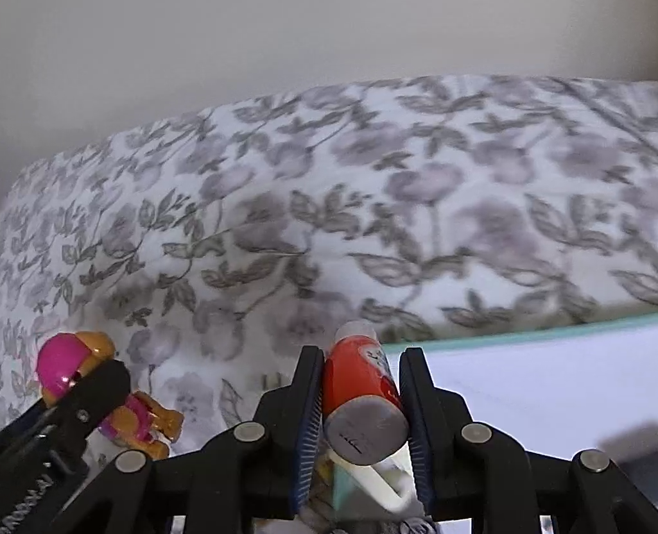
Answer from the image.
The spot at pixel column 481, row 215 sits 12 in from the camera.
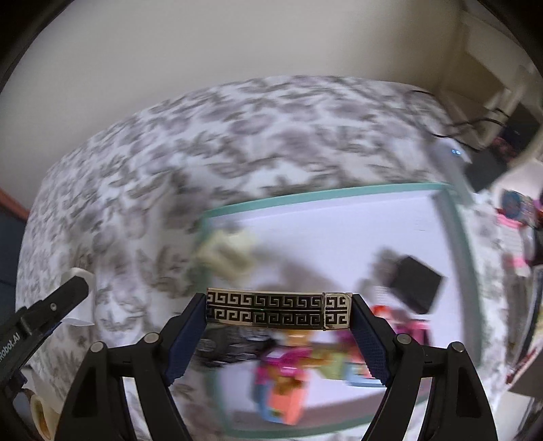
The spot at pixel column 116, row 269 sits 9 in from the camera.
